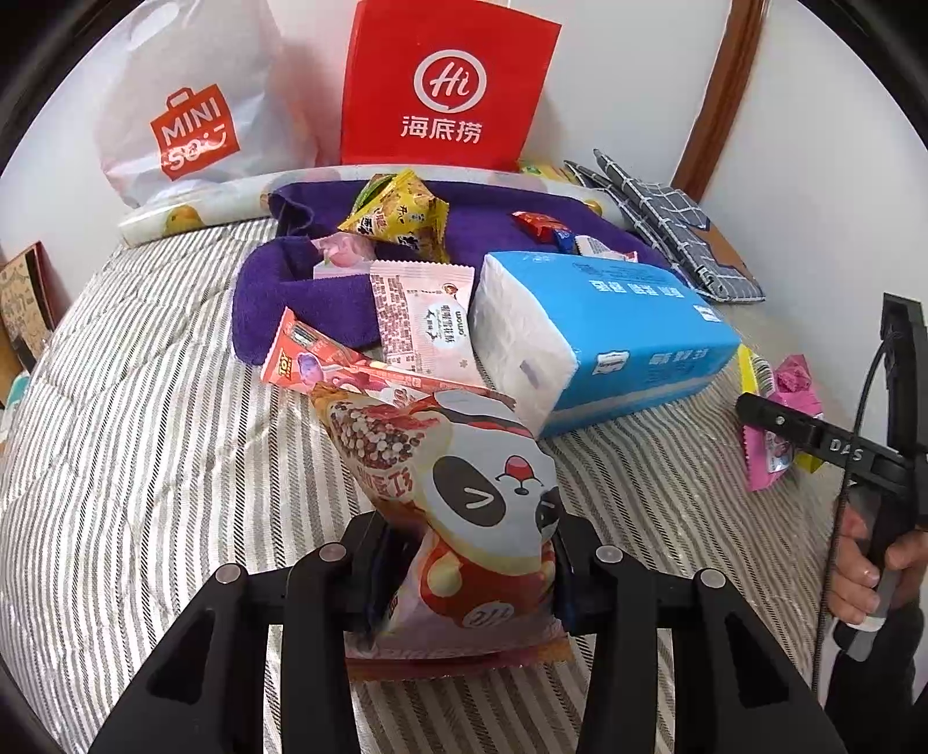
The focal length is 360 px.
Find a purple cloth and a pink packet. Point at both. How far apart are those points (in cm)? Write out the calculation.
Purple cloth: pixel (275, 278), depth ≈ 15.5 cm
Pink packet: pixel (420, 299), depth ≈ 16.7 cm
Gap across the image ≈ 7.6 cm
Depth gap = 16.7 - 15.5 = 1.2 cm
Distance = sqrt(gap across the image^2 + depth gap^2) = sqrt(7.6^2 + 1.2^2) = 7.7 cm
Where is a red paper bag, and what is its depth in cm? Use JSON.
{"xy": [475, 98], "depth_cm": 30.6}
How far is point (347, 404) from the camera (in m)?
0.091
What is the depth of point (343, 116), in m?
0.286
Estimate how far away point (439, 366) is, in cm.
16.6
